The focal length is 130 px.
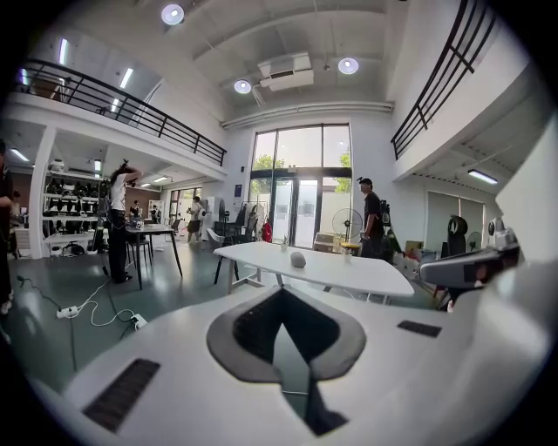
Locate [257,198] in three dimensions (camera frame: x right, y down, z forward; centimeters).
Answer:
(-73.9, -81.2, 428.7)

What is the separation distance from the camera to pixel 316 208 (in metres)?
3.887

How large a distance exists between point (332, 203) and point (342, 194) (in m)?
0.392

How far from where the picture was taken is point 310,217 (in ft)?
13.018

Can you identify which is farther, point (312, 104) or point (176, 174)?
point (176, 174)

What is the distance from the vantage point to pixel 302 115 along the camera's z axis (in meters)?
3.637

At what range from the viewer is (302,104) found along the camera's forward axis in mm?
3213

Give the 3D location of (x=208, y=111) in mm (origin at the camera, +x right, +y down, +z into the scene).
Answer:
(-2448, -3826, 3395)

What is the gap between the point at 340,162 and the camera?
3.634 meters

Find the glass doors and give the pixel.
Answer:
[305,213]

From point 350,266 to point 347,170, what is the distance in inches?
145.58

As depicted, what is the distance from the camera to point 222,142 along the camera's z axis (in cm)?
436.6

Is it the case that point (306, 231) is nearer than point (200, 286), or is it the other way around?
point (200, 286)

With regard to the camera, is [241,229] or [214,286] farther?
[241,229]

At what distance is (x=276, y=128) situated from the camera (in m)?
4.219

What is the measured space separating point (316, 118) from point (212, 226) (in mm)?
5020

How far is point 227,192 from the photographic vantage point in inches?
174.98

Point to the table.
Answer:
(366,277)

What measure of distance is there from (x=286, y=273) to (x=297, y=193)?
369.4cm
